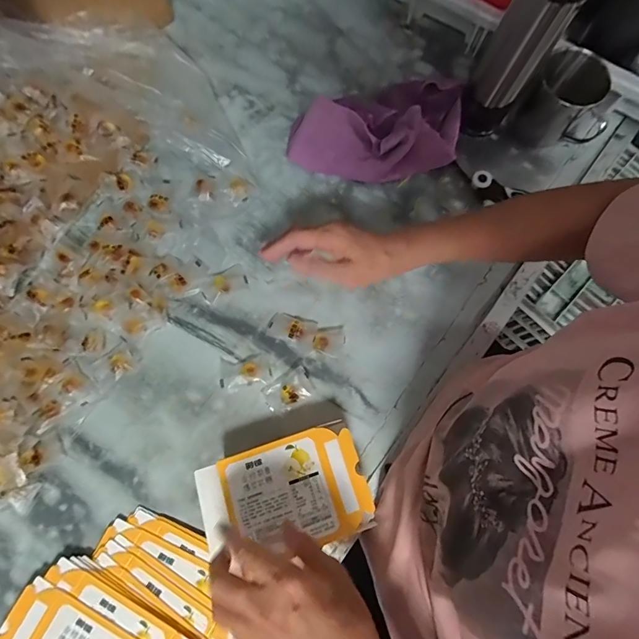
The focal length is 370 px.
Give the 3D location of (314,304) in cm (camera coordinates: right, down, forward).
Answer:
(-0.6, -1.8, 45.4)

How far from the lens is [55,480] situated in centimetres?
39.7

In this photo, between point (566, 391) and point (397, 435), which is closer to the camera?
point (566, 391)

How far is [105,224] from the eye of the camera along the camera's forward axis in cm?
45.4

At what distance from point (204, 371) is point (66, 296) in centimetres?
17.8

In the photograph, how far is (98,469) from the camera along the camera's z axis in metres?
0.40

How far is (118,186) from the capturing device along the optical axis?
466 millimetres

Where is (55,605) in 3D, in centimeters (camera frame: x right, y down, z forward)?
(-25.6, 27.6, 36.0)

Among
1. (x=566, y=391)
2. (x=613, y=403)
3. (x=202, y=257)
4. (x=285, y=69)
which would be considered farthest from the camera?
(x=285, y=69)

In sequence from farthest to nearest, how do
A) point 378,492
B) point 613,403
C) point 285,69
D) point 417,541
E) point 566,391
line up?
1. point 285,69
2. point 378,492
3. point 417,541
4. point 566,391
5. point 613,403

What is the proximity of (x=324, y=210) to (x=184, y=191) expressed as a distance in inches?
7.12

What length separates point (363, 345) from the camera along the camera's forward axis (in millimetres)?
445

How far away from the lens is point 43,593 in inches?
14.22

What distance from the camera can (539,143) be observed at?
0.51 meters

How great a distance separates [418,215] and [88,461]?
48.7 cm

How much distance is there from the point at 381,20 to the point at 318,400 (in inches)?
22.70

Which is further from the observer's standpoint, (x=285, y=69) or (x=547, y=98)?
(x=285, y=69)

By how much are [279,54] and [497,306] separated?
0.47 m

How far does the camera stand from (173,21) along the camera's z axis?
0.54m

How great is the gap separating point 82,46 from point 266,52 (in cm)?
23.7

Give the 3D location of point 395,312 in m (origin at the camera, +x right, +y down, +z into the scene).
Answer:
(0.094, -0.008, 0.458)

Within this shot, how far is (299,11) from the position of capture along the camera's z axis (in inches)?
22.47

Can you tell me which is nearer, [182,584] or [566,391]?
[566,391]
